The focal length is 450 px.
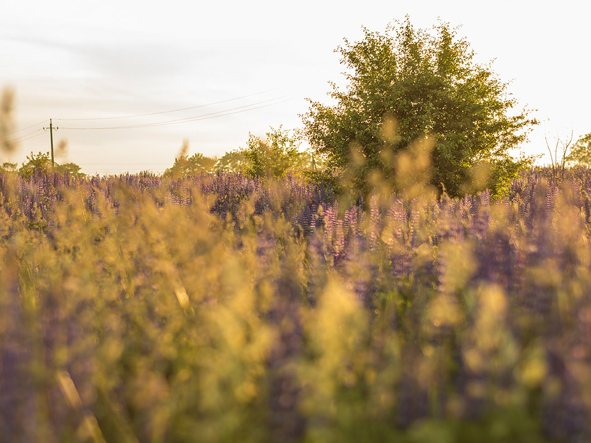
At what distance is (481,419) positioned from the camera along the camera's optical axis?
4.86 ft

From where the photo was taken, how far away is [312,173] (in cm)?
1082

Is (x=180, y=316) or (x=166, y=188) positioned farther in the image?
(x=166, y=188)

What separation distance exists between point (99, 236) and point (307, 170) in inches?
275

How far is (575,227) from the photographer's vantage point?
3.26 meters

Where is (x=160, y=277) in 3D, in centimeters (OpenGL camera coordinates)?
(-82, -34, -270)

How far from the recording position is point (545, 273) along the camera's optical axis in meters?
2.04

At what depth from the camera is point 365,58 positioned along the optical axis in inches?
395

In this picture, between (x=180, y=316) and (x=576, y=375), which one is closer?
(x=576, y=375)

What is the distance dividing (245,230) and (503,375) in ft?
15.6

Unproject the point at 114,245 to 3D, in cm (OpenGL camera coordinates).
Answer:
(-137, -18, -337)

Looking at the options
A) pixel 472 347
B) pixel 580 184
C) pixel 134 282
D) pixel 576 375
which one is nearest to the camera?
pixel 576 375

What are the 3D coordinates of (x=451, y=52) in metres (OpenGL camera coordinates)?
(3.38, 3.66, -9.80)

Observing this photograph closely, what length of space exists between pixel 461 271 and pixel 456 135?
7707 millimetres

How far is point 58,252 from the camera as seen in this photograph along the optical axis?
493cm

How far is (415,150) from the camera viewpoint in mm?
9116

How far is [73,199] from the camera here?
20.9 feet

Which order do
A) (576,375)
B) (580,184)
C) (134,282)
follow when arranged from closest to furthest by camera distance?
(576,375)
(134,282)
(580,184)

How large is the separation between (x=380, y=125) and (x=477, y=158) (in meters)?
2.36

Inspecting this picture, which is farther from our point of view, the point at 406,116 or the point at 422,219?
the point at 406,116

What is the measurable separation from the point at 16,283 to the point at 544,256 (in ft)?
11.4

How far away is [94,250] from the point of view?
3.85 meters

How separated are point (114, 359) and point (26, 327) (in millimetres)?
408
